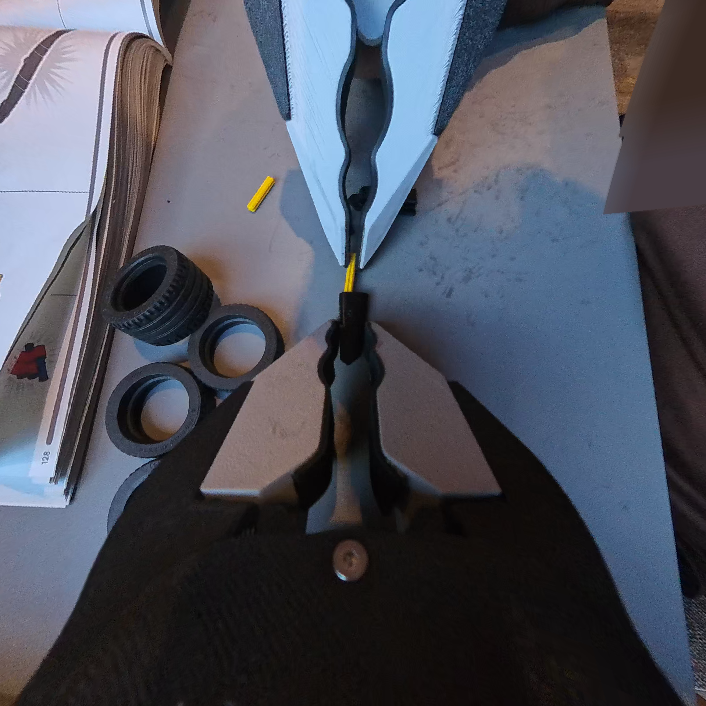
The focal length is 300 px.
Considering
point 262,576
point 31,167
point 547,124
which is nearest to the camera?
point 262,576

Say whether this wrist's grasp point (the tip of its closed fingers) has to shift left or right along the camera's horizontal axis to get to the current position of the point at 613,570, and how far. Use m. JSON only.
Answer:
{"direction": "right", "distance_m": 0.114}

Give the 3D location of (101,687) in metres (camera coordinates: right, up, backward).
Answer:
(-0.032, -0.043, -0.038)

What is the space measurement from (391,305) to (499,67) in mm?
185

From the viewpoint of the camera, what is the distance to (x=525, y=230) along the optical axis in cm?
16.9

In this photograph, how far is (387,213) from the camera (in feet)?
0.455

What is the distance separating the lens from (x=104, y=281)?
0.487ft

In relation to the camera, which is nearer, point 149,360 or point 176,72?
point 149,360

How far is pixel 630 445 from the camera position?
14.1 cm

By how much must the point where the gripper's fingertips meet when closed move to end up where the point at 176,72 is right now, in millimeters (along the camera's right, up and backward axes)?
(-116, 170, -43)

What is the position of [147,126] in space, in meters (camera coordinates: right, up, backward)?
(-0.122, 0.134, -0.175)

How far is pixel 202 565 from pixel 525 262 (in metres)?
0.187

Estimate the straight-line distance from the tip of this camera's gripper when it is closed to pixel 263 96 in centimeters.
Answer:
16.6

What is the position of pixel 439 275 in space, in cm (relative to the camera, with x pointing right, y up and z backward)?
(4.8, 4.2, -16.2)

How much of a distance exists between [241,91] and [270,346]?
0.178 m

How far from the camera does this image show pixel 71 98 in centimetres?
15.1

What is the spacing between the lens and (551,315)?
157 mm

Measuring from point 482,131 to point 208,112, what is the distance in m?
0.173

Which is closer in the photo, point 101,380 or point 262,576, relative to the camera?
point 262,576

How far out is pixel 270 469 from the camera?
6.8cm

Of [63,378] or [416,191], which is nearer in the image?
[63,378]

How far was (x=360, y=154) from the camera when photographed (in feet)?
0.593

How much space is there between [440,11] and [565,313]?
0.139 meters

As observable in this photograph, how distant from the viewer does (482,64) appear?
196 millimetres

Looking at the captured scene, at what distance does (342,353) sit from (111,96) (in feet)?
0.573

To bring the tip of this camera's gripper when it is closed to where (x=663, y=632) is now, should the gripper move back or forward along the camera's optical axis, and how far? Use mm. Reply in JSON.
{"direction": "back", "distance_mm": 29}

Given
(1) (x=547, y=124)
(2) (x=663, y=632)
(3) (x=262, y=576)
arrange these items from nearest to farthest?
1. (3) (x=262, y=576)
2. (2) (x=663, y=632)
3. (1) (x=547, y=124)
